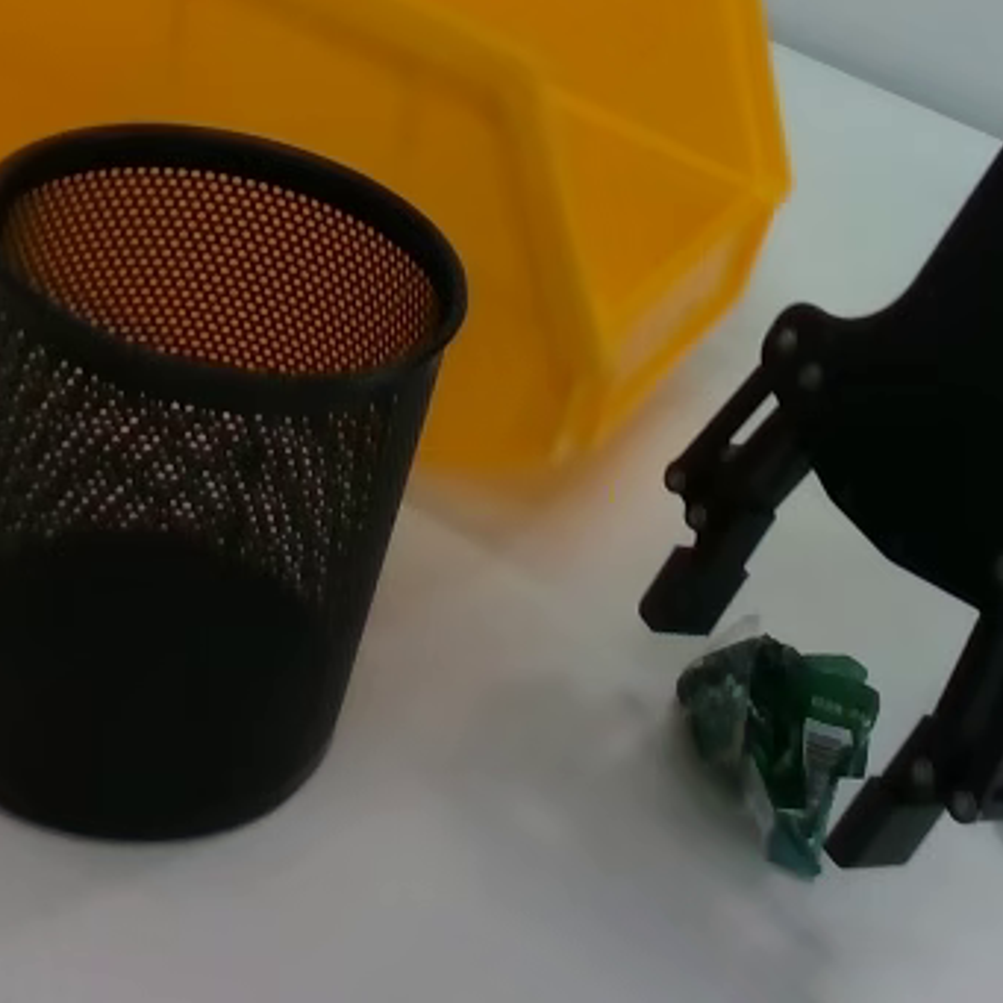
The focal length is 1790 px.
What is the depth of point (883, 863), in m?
0.341
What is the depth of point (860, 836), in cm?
33.6
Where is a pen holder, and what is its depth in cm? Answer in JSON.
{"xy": [189, 475], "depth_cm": 28.4}
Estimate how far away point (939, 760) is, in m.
0.323
